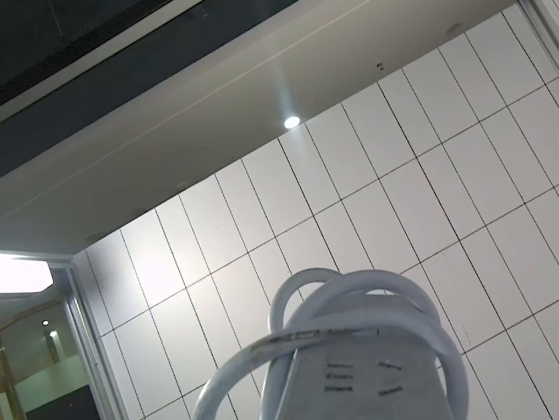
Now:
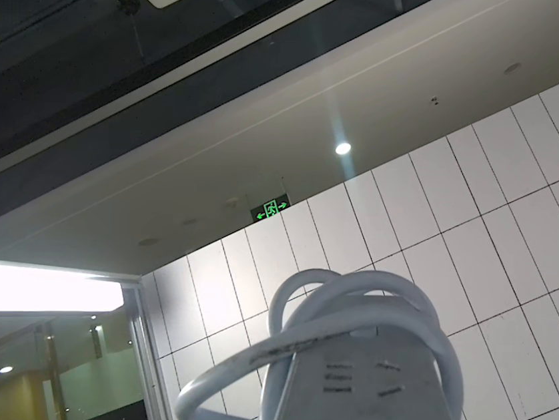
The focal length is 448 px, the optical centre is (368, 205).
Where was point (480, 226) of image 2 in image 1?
[416, 167]
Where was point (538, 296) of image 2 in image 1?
[476, 229]
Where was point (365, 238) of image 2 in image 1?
[303, 192]
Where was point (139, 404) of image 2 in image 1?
[84, 390]
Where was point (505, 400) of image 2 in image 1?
[451, 333]
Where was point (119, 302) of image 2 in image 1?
[48, 282]
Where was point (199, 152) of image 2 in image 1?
[139, 136]
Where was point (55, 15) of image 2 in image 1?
out of view
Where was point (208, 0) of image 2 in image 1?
out of view
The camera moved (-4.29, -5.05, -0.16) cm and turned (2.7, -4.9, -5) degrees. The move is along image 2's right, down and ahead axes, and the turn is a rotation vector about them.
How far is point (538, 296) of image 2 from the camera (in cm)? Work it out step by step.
In image 1: (476, 229)
Lens distortion: small, but non-square pixels can throw off triangulation
Depth by eye ≈ 79.9 cm
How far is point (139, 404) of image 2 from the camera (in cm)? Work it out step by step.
In image 1: (84, 390)
Lens distortion: small, but non-square pixels can throw off triangulation
Depth by eye ≈ 97.6 cm
